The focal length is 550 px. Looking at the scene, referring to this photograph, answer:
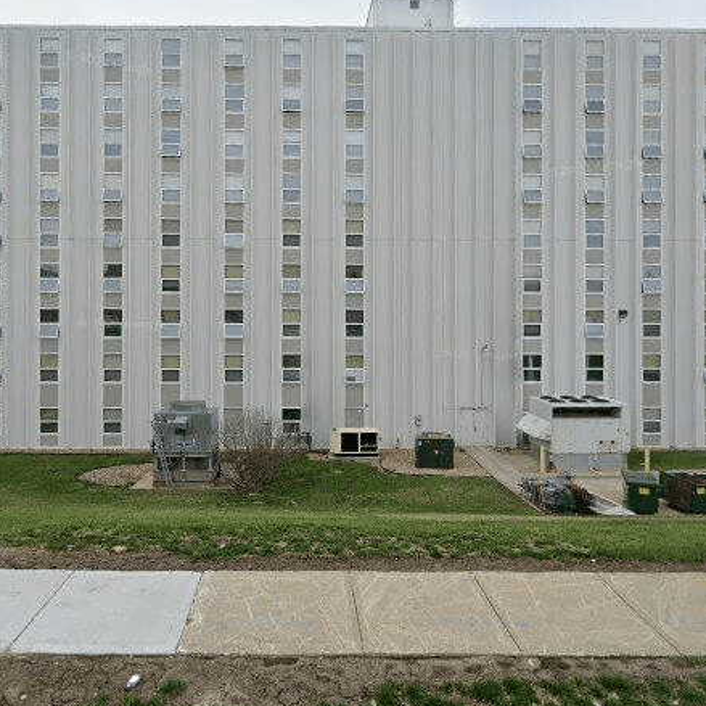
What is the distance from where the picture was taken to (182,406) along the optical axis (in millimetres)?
21311

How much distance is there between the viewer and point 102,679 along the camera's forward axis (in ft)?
15.4

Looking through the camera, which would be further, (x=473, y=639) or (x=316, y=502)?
(x=316, y=502)

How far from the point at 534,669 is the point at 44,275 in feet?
83.5

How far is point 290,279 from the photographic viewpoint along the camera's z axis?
25270 mm

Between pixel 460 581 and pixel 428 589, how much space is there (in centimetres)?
51

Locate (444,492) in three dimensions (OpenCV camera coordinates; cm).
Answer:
(305, 475, 1964)

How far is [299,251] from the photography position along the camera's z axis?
25.3 metres

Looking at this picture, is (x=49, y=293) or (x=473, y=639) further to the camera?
(x=49, y=293)

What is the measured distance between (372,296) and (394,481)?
8.79 meters

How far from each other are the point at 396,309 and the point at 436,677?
21450 millimetres

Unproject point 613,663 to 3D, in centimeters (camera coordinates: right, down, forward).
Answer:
(235, 282, 546)

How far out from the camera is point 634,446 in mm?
27213

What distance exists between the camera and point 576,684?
510 centimetres

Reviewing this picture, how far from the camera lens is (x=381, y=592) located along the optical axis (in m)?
6.56

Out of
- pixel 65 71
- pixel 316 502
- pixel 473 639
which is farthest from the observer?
pixel 65 71

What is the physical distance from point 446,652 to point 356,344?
20646 millimetres

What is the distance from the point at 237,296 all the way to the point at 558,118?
17.0 metres

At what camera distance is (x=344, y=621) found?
5872 mm

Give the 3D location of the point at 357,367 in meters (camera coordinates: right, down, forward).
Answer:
(0.13, 0.63, 25.85)

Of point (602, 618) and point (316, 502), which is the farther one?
point (316, 502)

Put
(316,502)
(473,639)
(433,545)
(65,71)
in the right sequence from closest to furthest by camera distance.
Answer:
1. (473,639)
2. (433,545)
3. (316,502)
4. (65,71)

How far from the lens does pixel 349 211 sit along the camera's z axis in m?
25.4
